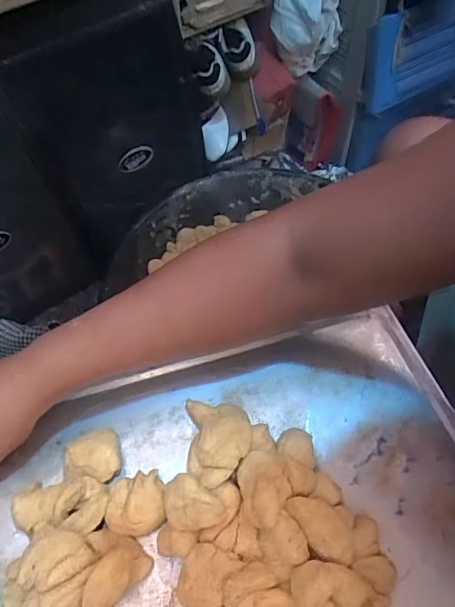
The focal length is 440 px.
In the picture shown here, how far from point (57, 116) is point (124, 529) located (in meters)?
0.617

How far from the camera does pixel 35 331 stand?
712 mm

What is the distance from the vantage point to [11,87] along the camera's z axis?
62.7 centimetres

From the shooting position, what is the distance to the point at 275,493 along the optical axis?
30.1 centimetres

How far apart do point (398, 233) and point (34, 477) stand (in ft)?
1.098

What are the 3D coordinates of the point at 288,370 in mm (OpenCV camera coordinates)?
(56, 61, 402)

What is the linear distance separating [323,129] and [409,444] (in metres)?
0.781

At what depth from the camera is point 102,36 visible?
24.57 inches

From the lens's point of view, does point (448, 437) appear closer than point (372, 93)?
Yes

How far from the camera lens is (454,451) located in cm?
35.8

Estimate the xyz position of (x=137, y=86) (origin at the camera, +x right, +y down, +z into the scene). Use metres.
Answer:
(-0.152, -0.363, 0.737)

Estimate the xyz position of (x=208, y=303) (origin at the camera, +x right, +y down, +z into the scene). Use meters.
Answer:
(-0.014, 0.000, 0.322)

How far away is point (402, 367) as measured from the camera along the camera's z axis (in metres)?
0.404

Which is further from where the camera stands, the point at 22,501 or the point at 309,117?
the point at 309,117

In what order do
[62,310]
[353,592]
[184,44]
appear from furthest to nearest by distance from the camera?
[62,310]
[184,44]
[353,592]

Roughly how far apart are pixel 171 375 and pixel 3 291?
1.803 feet

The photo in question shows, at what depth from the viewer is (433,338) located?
1.644 ft

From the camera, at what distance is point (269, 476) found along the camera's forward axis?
1.021ft

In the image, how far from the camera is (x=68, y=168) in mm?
756

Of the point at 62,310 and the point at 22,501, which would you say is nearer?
the point at 22,501

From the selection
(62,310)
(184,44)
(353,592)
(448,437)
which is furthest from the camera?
(62,310)

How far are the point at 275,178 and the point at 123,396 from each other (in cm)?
62.3

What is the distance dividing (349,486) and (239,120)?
819 mm
